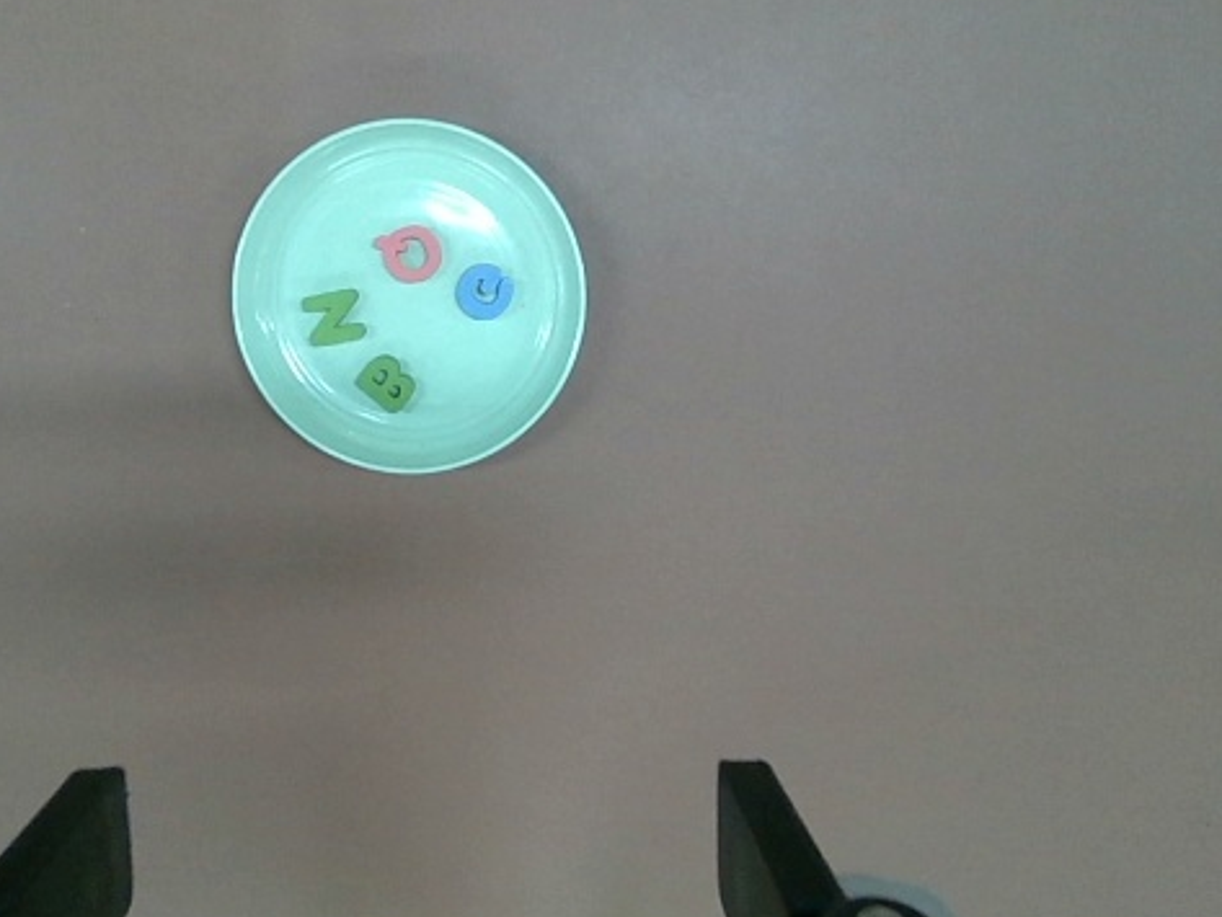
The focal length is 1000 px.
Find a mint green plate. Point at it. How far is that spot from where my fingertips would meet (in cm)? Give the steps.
Where the fingertips would meet: at (423, 781), depth ≈ 16.4 cm
Mint green plate: at (412, 282), depth ≈ 57.9 cm
Ahead = object depth - fingertip depth = 57.9 - 16.4 = 41.5 cm
Right of the fingertips ≈ -3.4 cm
Down from the fingertips ≈ -13.8 cm
Distance = √(ahead² + right² + down²) = √(41.5² + (-3.4)² + (-13.8)²) = 43.9 cm
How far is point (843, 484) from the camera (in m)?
0.60
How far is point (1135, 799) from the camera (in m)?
0.63
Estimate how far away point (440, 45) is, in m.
0.56
